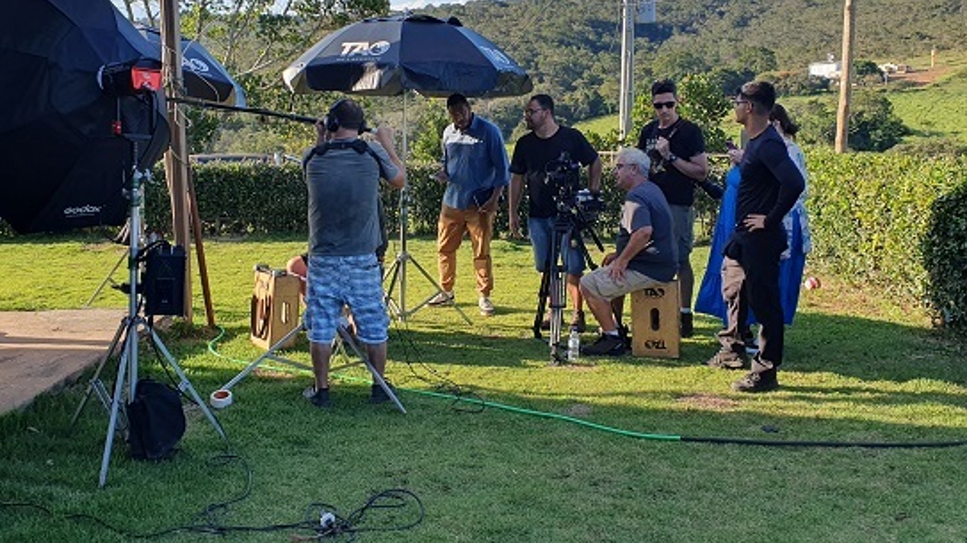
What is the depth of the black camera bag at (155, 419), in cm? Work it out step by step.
Edges: (153, 378), (153, 460)
Real size ~ 36.7 cm
Size in pixels = 460 - 378 = 82 px
Focal length ~ 920 px
Depth = focal length * real size / size in pixels = 920 * 36.7 / 82 = 411.8 cm
